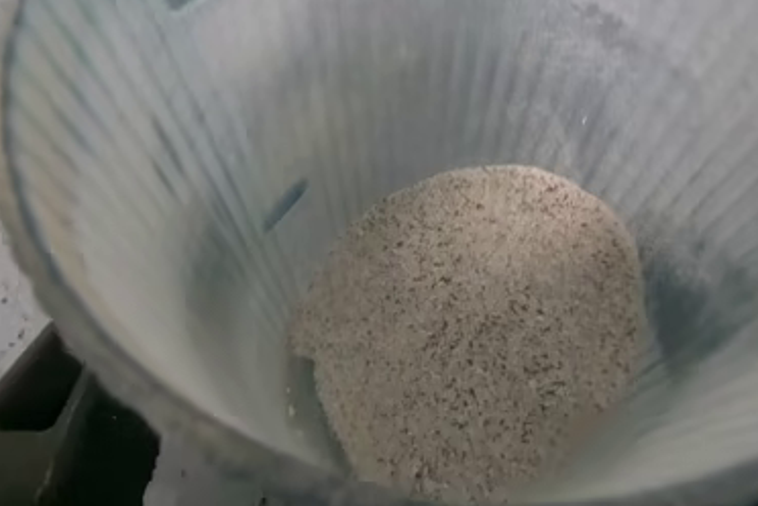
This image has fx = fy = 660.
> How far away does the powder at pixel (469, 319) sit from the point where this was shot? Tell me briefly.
The distance from the camera to the powder at pixel (469, 319) is 15.3 centimeters.
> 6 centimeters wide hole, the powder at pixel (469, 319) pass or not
Nope
